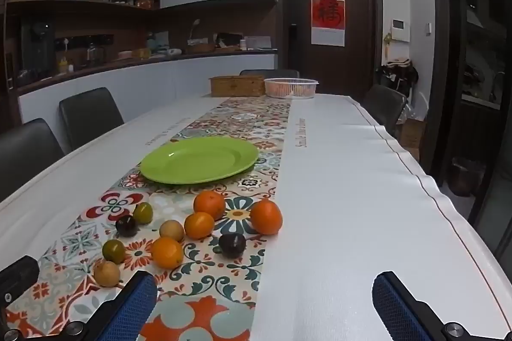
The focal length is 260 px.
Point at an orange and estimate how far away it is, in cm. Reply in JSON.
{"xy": [266, 217], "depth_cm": 28.4}
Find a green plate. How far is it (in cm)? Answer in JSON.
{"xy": [195, 159], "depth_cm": 48.8}
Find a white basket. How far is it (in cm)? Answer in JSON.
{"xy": [281, 88], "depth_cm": 113.3}
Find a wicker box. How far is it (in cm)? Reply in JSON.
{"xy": [223, 86], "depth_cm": 118.3}
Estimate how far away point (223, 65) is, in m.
2.01
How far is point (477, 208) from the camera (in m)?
1.17
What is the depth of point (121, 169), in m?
0.47
